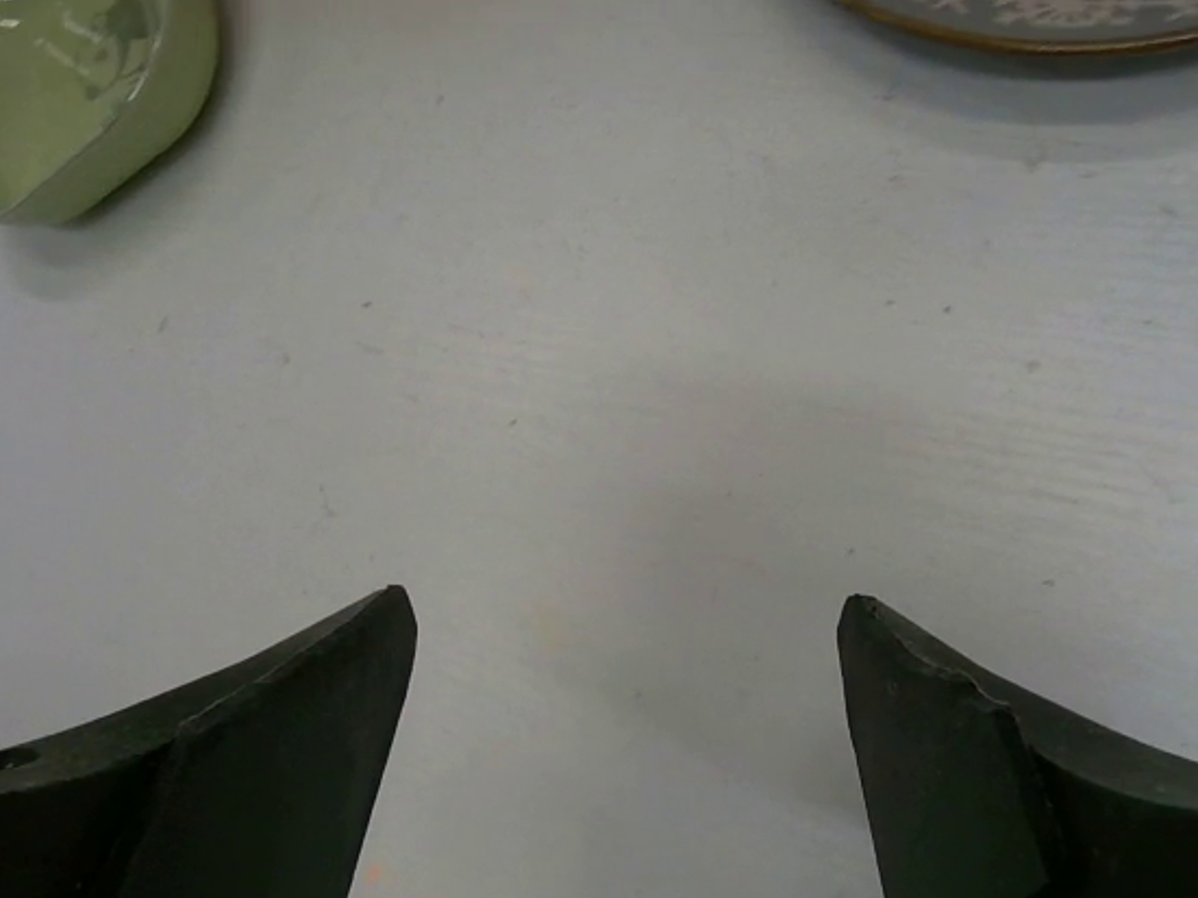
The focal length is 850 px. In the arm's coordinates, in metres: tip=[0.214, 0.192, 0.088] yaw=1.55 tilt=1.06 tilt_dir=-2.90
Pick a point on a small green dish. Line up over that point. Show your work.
Small green dish: pixel (61, 85)
Spot straight below the gripper: (755, 617)
Offset right in the image ≈ -0.290 m
Offset up in the image ≈ 0.215 m
Image right, in the arm's axes = (cos(yaw), sin(yaw)) = (cos(1.55), sin(1.55)) = (0.021, 1.000)
Image up, in the arm's axes = (-sin(yaw), cos(yaw)) = (-1.000, 0.021)
Move = offset right × image right + offset up × image up = -0.290 × (0.021, 1.000) + 0.215 × (-1.000, 0.021) = (-0.221, -0.285) m
New position = tip + move = (0.214, 0.192) + (-0.221, -0.285) = (-0.007, -0.093) m
Distance to move = √((-0.221)² + (-0.285)²) = 0.361 m
Lined up already (within 0.02 m)? 0.361 ≥ 0.02, so no
